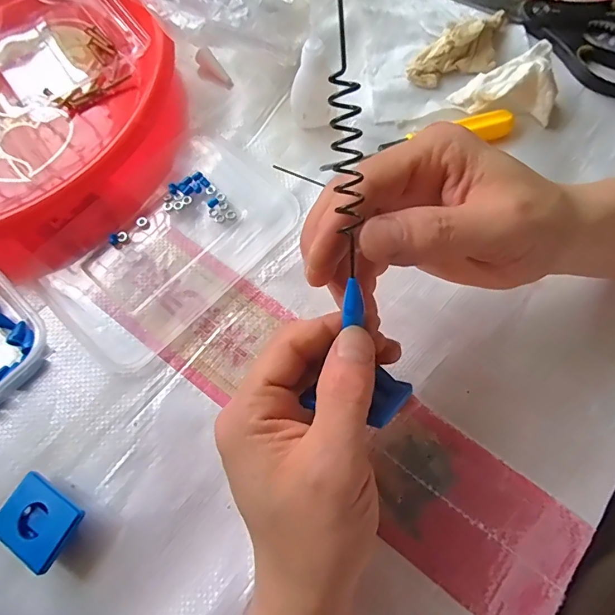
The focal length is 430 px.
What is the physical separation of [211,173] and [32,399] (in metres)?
0.193

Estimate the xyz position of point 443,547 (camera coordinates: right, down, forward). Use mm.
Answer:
(75, 131, 237)

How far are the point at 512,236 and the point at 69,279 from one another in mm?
275

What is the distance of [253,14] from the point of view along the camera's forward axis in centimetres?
32.6

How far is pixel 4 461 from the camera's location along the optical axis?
0.263 metres

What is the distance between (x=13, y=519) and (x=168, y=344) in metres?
0.125

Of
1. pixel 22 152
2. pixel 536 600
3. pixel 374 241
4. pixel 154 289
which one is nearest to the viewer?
pixel 374 241

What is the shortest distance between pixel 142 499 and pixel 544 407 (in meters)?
0.245

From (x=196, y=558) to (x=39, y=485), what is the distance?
3.80 inches

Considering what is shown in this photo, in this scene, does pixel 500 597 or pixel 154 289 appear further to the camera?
pixel 154 289

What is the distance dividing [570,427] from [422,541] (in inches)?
4.43

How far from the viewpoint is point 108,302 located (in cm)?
29.2

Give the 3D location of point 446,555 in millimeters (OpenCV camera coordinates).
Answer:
(76, 134, 236)

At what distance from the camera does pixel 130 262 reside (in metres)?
0.302

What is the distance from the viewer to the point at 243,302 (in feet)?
0.953

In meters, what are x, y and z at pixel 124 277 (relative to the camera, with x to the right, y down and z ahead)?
(-0.125, -0.021, 0.298)

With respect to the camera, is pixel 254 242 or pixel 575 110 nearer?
pixel 254 242

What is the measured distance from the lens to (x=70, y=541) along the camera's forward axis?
9.56 inches

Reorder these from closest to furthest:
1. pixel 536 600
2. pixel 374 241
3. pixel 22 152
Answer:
pixel 374 241, pixel 536 600, pixel 22 152

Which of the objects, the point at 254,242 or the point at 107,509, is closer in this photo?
the point at 107,509

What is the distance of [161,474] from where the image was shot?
0.839 feet

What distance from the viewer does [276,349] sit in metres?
0.194

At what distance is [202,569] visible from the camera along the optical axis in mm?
237
